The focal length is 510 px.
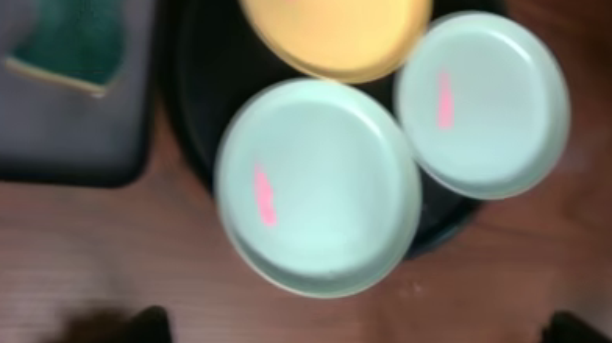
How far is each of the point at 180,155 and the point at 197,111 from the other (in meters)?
0.039

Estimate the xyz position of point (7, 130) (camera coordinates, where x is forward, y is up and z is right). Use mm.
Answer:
(391, 31, -216)

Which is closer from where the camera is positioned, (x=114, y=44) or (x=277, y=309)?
(x=114, y=44)

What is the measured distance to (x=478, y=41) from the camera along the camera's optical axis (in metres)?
0.508

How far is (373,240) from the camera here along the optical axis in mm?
462

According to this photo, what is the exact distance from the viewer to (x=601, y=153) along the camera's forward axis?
1.901 ft

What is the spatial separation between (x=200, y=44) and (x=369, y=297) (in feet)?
0.903

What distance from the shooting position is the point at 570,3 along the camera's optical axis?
1.861ft

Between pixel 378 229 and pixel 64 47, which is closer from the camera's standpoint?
pixel 64 47

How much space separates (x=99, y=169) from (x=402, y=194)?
0.257 metres

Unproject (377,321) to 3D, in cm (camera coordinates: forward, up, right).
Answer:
(48.6, -14.4, 6.9)

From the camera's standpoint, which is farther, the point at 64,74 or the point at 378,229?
the point at 378,229

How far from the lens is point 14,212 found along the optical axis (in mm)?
396

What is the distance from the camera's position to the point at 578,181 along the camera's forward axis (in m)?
0.567

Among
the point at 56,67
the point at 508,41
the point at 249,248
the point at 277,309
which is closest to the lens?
the point at 56,67

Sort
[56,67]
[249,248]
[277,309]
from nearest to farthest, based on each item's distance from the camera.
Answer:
[56,67] → [249,248] → [277,309]

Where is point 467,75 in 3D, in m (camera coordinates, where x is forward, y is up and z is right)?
(0.505, 0.099, 0.167)

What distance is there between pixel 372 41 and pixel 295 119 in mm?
110

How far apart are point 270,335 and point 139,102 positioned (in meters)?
0.227

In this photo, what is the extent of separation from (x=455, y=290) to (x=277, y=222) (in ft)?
0.685

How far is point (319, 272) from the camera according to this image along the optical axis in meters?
0.446

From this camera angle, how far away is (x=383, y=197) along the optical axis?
0.470 meters

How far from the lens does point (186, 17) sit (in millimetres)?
427
